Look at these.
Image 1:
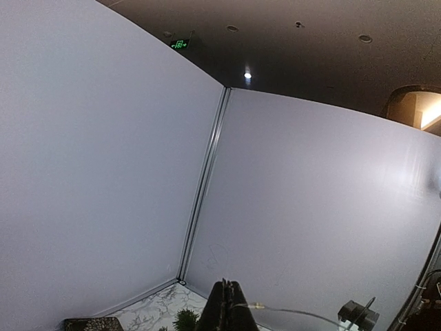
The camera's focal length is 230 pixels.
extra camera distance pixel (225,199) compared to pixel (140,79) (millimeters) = 395
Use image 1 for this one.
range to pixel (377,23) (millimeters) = 1363
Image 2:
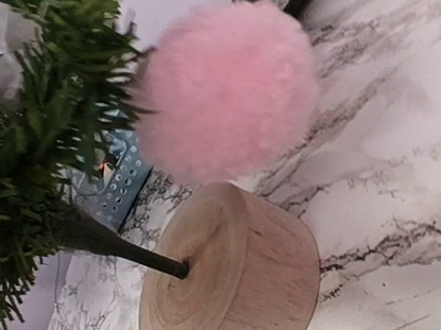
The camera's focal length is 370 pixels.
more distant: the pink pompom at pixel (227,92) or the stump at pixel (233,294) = stump
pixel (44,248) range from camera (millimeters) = 123
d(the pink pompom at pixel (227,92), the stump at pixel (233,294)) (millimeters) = 91
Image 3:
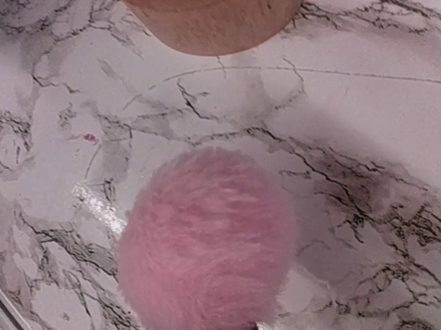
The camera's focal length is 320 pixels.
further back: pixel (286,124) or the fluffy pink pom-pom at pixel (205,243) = pixel (286,124)
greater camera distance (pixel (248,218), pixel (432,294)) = pixel (432,294)
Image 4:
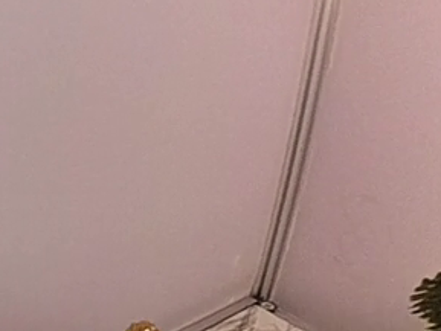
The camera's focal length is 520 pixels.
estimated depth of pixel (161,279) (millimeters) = 753
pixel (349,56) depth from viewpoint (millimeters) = 867
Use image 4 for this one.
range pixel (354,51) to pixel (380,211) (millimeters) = 277
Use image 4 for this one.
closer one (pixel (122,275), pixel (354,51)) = pixel (122,275)
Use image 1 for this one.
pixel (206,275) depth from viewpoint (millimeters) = 1033
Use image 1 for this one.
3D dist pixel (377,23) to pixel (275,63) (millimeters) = 1450
